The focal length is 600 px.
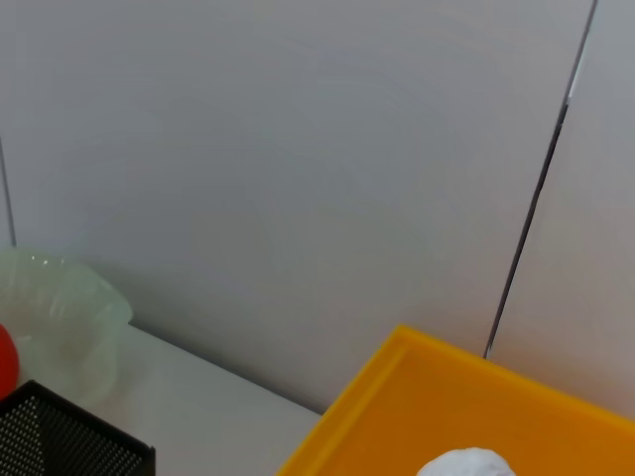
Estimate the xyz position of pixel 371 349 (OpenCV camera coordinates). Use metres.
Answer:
(0.030, 0.070, 0.383)

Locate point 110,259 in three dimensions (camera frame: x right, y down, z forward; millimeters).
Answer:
(-165, 15, 467)

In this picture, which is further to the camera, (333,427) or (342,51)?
(342,51)

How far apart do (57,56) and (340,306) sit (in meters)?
0.255

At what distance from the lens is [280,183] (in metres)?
0.366

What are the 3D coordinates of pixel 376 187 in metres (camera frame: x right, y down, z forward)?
(0.030, -0.029, 0.338)

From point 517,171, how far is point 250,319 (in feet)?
0.697

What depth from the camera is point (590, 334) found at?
316 mm

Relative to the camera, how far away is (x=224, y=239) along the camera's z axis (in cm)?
40.3

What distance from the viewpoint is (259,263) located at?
15.67 inches

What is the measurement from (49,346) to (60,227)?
0.336 ft

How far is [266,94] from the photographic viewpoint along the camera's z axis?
0.346 metres

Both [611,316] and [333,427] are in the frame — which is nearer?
[333,427]

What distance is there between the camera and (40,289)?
44.4 cm

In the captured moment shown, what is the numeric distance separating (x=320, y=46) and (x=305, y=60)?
13mm

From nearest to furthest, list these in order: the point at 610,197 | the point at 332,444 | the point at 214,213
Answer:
1. the point at 332,444
2. the point at 610,197
3. the point at 214,213

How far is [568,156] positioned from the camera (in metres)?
0.285

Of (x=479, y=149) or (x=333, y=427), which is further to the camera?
(x=479, y=149)

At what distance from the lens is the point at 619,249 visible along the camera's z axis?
0.291 meters

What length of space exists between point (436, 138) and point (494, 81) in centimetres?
4.0

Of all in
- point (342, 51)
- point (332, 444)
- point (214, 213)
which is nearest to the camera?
point (332, 444)

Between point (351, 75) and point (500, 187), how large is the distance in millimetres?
97

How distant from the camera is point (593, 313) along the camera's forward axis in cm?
31.2
